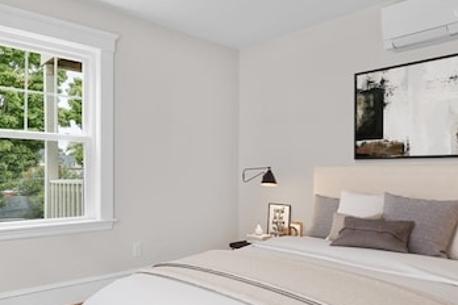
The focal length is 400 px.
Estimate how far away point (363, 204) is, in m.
3.039
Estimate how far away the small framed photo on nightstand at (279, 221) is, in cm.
395.0
